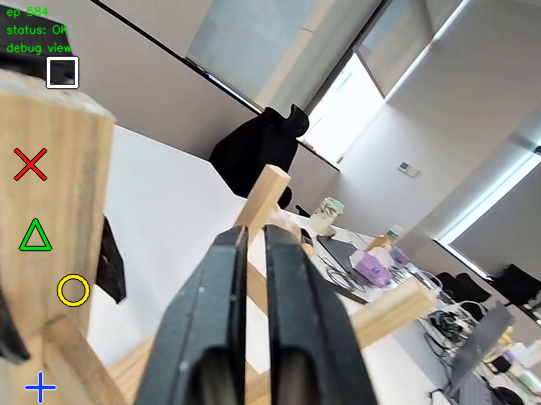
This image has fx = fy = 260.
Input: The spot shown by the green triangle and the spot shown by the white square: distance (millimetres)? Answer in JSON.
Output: {"estimate_mm": 66}
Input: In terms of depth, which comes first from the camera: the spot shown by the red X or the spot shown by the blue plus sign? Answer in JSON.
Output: {"estimate": "spot shown by the red X"}
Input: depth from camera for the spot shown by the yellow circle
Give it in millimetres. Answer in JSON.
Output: {"estimate_mm": 122}
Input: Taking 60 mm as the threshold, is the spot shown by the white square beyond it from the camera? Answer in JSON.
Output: {"estimate": true}
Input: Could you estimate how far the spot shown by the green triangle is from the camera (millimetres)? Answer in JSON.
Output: {"estimate_mm": 99}
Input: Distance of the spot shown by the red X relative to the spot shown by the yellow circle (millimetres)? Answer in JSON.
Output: {"estimate_mm": 64}
